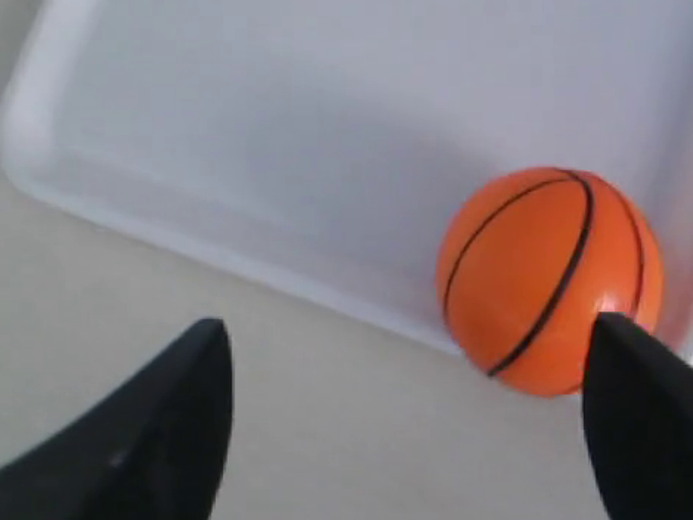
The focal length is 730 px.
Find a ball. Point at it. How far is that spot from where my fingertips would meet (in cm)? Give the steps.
Where the fingertips would meet: pixel (407, 369), depth ~ 12.0 cm
Ball: pixel (548, 281), depth ~ 16.1 cm
Ahead = object depth - fingertip depth = 16.1 - 12.0 = 4.1 cm
Right of the fingertips ~ 3.1 cm
Down from the fingertips ~ -0.9 cm
Distance = sqrt(ahead**2 + right**2 + down**2) = sqrt(4.1**2 + 3.1**2 + (-0.9)**2) = 5.2 cm
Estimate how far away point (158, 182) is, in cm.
26.3
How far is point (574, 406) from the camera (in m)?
0.218
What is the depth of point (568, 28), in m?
0.241
